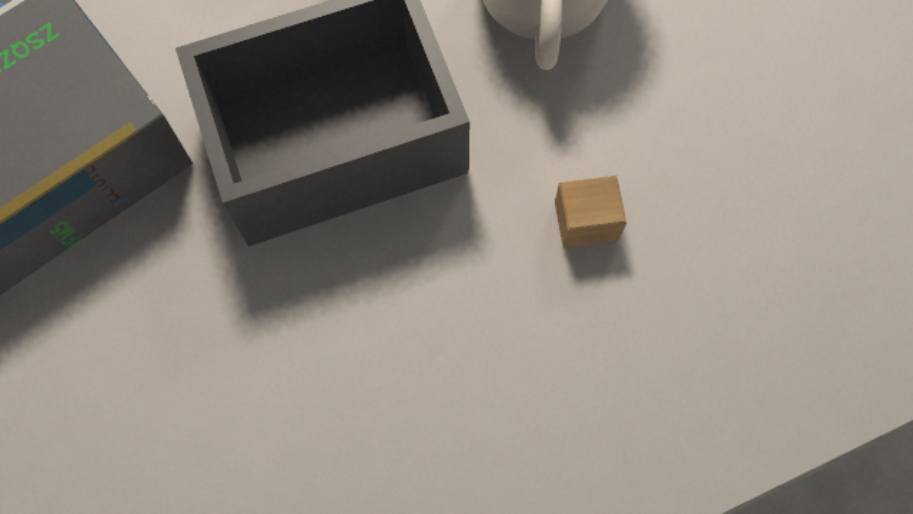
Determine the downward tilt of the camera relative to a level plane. about 71°
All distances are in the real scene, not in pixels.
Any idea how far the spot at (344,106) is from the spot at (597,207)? about 13.8cm
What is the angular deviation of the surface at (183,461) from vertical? about 90°
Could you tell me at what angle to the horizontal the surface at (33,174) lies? about 0°
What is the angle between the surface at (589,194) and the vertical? about 90°
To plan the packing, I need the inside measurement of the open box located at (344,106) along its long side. about 10.0cm
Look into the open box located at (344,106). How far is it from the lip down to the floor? about 4.9cm
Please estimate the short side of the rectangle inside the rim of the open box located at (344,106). about 6.7cm
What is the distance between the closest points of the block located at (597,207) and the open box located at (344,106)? about 4.5cm
